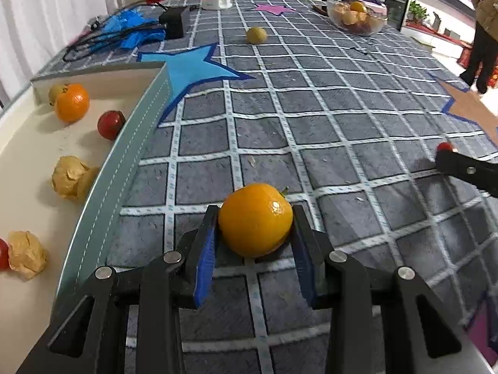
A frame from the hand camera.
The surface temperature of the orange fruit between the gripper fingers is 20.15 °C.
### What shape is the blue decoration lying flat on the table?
A star

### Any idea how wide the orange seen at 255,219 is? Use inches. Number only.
1.3

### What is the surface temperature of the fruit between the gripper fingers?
20.15 °C

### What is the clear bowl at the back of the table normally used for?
Holding food such as fruit

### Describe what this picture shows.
A black two-fingered gripper is closed around a round orange fruit above a grey checked tabletop, with a shallow tray of small fruits on the left and star decorations on the table.

